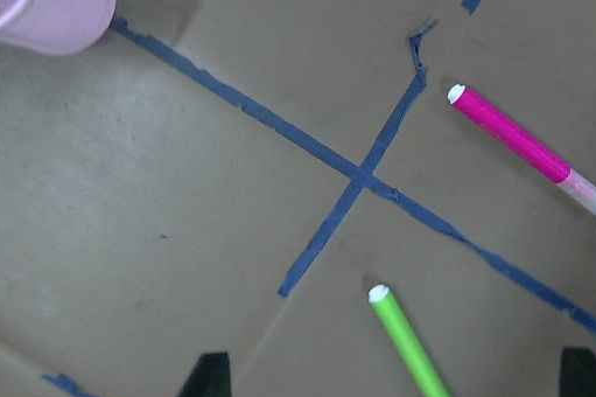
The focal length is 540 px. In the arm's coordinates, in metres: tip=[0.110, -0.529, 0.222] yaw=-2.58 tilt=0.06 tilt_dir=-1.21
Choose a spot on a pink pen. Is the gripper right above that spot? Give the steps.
Pink pen: pixel (462, 97)
Going straight down, the gripper lands at: (366, 240)
Offset right in the picture: about 0.065 m
Offset up in the picture: about 0.097 m
Picture right, in the arm's axes = (cos(yaw), sin(yaw)) = (cos(-2.58), sin(-2.58)) = (-0.846, -0.533)
Picture up, in the arm's axes = (-sin(yaw), cos(yaw)) = (0.533, -0.846)
Move = offset right * picture right + offset up * picture up = 0.065 * (-0.846, -0.533) + 0.097 * (0.533, -0.846) = (-0.003, -0.117) m
New position = tip + move = (0.110, -0.529) + (-0.003, -0.117) = (0.107, -0.646) m
Length of the move = sqrt((-0.003)^2 + (-0.117)^2) = 0.117 m
Lined up (within 0.02 m)? 0.117 >= 0.02, so no
